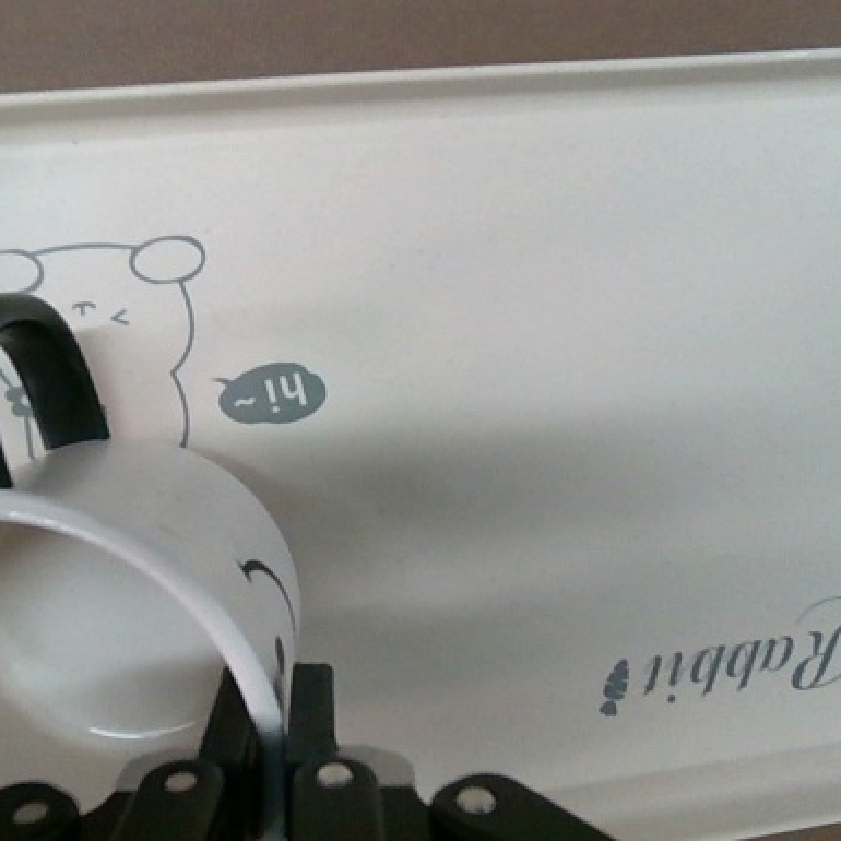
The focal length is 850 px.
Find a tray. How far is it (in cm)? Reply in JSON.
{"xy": [584, 363], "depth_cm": 23.5}
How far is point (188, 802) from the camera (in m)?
0.112
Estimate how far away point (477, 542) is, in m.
0.235
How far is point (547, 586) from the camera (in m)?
0.239
